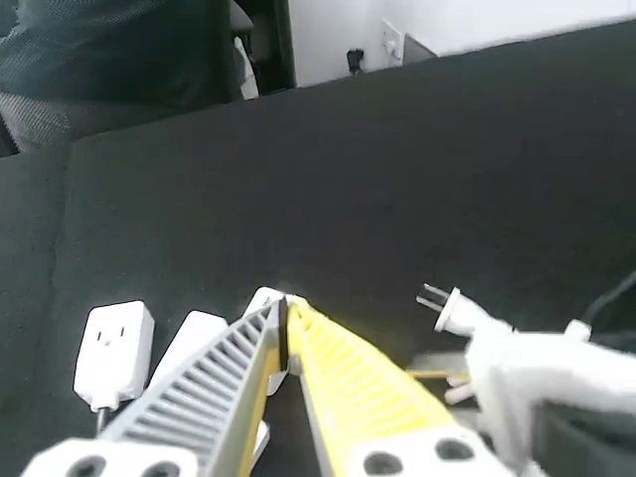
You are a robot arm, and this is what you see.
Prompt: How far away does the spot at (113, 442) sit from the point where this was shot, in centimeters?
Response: That's 7.3 centimeters.

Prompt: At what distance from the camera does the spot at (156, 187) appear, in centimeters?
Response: Depth: 35.6 centimeters.

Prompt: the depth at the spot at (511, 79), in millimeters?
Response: Depth: 432 millimeters.

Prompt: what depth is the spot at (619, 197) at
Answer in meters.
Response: Around 0.310 meters.

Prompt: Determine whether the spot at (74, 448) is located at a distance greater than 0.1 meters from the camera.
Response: Nope

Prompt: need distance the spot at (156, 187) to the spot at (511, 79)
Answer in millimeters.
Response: approx 340 millimeters

